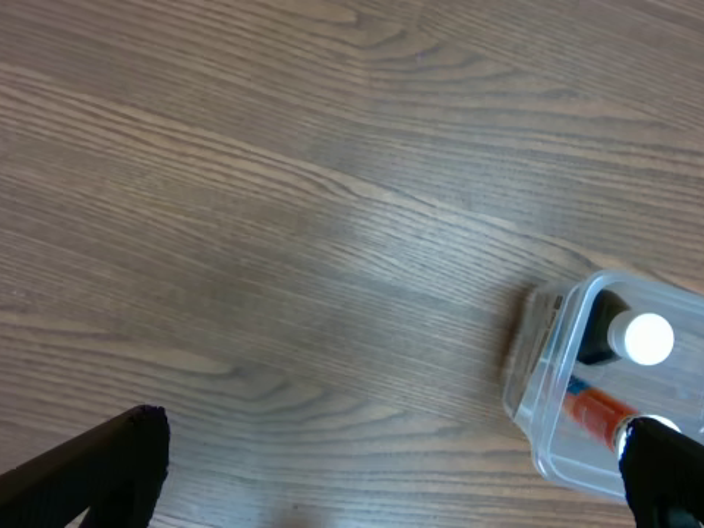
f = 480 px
Input: What's the depth to pixel column 473, row 467? (Unit: cm)
Output: 36.7 centimetres
Input: Guess how far pixel column 354, row 269 is from the lens. (Unit: cm)
Output: 36.4 centimetres
Input: So how far away from us is pixel column 351, row 55 in this picture? (Unit: cm)
Output: 36.4 centimetres
Input: how far is it pixel column 473, row 467 to pixel column 515, row 231
(Unit: cm)
Output: 18.9 centimetres
Input: Range to pixel column 565, row 448? (Unit: cm)
Output: 36.7 centimetres
Input: What depth does the camera see pixel column 19, row 82 at? (Unit: cm)
Output: 35.9 centimetres
Input: What's the depth to pixel column 515, row 231? (Unit: cm)
Output: 36.7 centimetres
